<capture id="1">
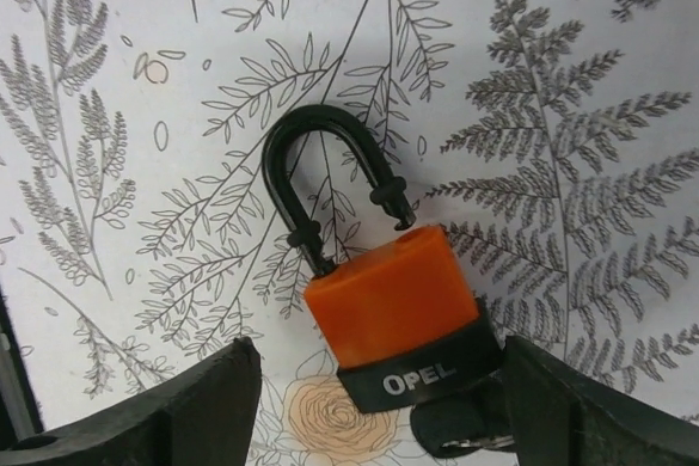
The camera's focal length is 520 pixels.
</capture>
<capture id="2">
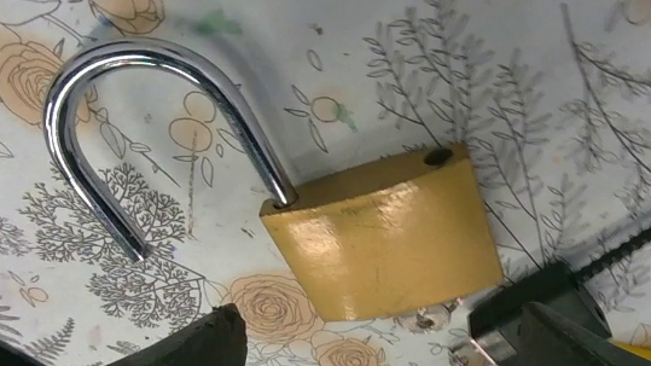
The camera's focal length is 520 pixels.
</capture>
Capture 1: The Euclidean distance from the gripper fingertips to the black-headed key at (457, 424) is 3.4 centimetres.
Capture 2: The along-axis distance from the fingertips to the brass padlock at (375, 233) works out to 2.1 centimetres.
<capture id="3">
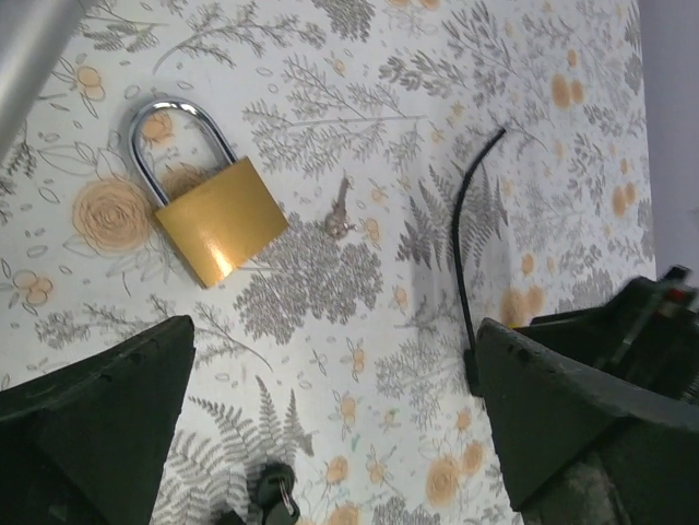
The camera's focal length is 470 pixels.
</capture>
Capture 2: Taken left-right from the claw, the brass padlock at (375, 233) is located 0.2 centimetres to the left.
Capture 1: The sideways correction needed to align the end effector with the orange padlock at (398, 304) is 0.5 centimetres to the right.
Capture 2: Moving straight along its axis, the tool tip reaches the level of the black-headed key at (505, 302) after 2.5 centimetres.
